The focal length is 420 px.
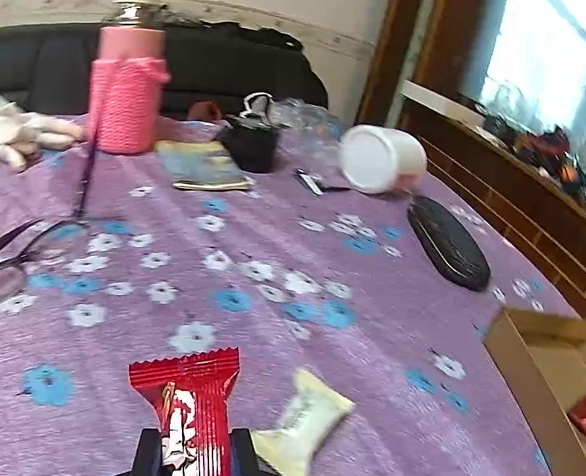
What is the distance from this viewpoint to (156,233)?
31.0 cm

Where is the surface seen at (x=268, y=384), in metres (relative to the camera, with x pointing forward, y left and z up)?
(0.216, 0.012, -0.079)

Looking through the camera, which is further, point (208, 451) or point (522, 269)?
point (522, 269)

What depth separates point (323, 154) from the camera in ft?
1.74

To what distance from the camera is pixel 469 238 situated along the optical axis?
1.463ft

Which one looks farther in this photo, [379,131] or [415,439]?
[379,131]

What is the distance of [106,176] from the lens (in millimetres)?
378

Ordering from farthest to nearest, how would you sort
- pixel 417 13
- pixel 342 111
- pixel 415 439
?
pixel 342 111 → pixel 417 13 → pixel 415 439

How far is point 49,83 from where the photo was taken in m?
1.07

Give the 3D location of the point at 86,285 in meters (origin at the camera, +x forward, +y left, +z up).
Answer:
(0.238, 0.129, -0.027)

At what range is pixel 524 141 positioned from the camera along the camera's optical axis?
3.832 ft

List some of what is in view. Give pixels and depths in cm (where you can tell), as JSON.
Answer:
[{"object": "window", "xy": [543, 39]}, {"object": "red snack", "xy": [191, 452], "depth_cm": 9.7}, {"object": "purple tablecloth", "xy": [63, 351], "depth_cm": 18.9}, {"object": "pale snack", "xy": [303, 422], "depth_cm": 19.6}]

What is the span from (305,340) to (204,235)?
0.387 ft

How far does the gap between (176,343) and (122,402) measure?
5.0cm

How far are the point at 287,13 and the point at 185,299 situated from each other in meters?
1.68

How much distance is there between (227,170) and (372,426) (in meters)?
0.32

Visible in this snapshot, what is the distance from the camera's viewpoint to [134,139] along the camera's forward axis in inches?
17.00

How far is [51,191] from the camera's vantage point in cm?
32.4
